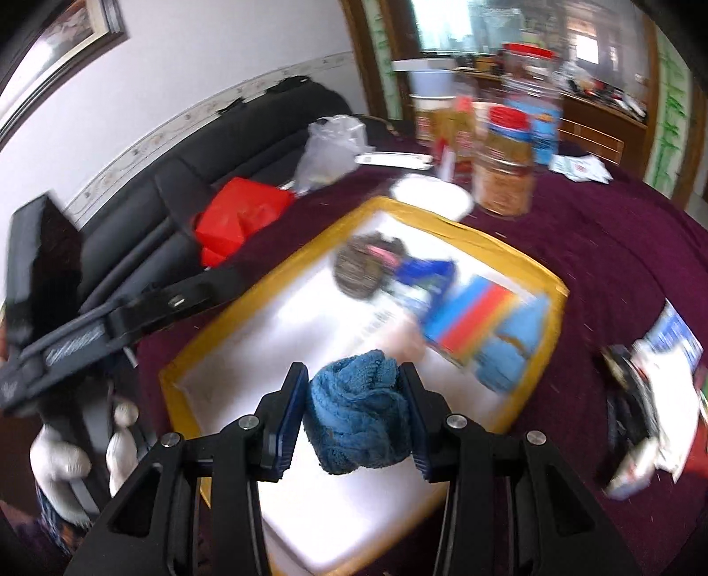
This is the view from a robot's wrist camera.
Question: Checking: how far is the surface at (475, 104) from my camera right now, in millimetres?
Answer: 286 millimetres from the camera.

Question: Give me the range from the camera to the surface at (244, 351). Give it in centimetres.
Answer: Approximately 25.2 centimetres.

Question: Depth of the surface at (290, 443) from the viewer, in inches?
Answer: Roughly 3.0 inches from the viewpoint.

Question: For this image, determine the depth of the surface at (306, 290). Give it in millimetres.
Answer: Close to 282 millimetres.

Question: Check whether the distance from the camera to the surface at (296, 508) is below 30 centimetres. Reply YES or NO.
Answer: YES

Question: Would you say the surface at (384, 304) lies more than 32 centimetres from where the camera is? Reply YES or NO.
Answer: NO

